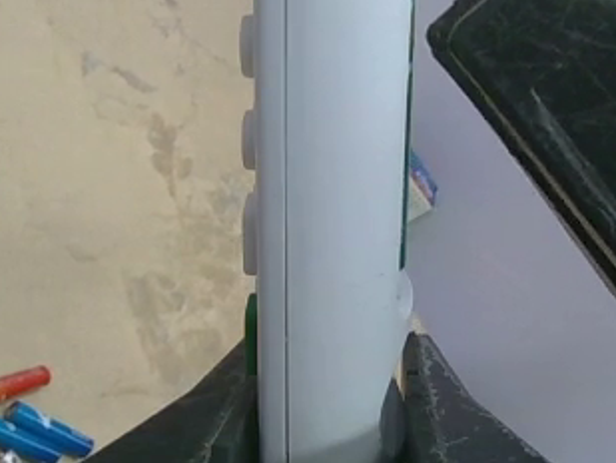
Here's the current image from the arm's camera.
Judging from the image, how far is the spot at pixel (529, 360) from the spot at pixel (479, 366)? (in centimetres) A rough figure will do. 5 cm.
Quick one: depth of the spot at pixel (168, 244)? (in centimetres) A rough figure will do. 52 cm.
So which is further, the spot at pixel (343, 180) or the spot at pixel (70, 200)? The spot at pixel (70, 200).
